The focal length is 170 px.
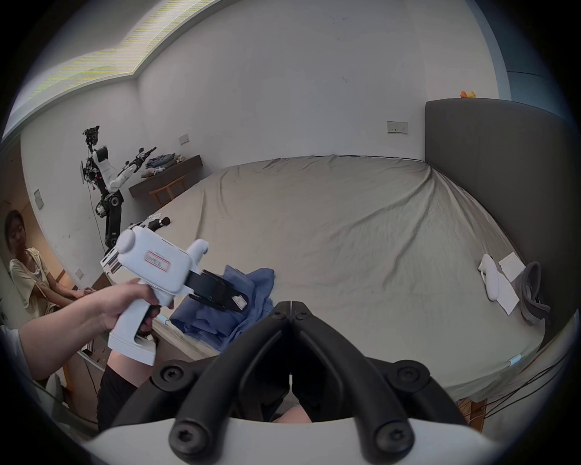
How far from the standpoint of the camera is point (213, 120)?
1.393 meters

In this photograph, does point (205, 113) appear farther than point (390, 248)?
Yes

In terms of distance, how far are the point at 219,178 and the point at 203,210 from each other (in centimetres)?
64.0

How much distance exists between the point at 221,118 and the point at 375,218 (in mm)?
1661

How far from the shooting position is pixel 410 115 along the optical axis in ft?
3.003

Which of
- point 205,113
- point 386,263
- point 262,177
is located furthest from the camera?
point 205,113

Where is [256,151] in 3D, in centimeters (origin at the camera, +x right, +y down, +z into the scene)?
(-32.5, -77.5, 150.9)

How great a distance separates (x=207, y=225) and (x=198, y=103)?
5.152 feet

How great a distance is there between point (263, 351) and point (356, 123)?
149.8 cm

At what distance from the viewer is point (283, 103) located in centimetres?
116.9

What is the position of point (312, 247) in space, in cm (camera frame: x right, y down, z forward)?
(6.1, 4.0, 46.7)

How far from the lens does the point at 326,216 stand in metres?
0.582

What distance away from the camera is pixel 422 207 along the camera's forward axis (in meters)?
0.523

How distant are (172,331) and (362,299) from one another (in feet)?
1.437

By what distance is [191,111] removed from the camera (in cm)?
135.7

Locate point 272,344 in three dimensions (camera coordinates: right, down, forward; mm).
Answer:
(-8, 51, 69)

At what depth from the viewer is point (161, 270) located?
167mm

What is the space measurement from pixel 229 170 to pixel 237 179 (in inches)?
16.19

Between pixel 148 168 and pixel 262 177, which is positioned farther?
pixel 148 168

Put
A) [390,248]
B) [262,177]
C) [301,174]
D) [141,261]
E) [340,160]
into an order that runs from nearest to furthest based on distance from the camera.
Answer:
1. [141,261]
2. [390,248]
3. [301,174]
4. [262,177]
5. [340,160]

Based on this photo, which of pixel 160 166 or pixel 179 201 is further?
pixel 160 166

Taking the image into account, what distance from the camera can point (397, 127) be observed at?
40.28 inches

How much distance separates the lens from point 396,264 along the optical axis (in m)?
0.360
